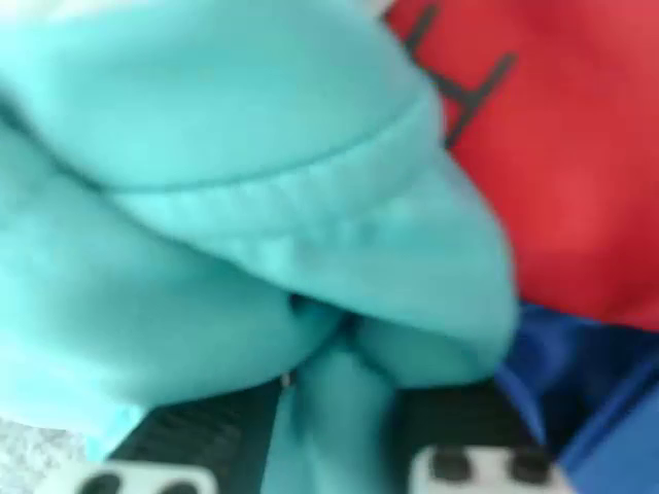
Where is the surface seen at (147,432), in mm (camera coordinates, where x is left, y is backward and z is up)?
(33, -85, -33)

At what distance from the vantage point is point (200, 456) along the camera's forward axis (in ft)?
0.263

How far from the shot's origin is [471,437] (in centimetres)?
8.4

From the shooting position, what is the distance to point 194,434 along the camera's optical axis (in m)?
0.085

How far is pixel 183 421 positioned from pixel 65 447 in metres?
0.098

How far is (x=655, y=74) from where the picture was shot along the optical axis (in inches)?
4.05

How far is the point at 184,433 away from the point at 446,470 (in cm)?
4.6

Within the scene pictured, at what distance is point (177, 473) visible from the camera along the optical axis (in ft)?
0.239

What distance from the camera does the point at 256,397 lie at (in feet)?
0.320

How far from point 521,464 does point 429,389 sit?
0.99 inches

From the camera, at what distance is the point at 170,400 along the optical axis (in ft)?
0.301

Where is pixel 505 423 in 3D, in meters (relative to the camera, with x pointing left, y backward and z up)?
(-0.033, -0.087, -0.033)

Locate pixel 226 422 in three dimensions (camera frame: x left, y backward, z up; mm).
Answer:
(19, -89, -33)

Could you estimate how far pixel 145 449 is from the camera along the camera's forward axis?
0.264 feet

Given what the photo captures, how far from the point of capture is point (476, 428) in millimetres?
86
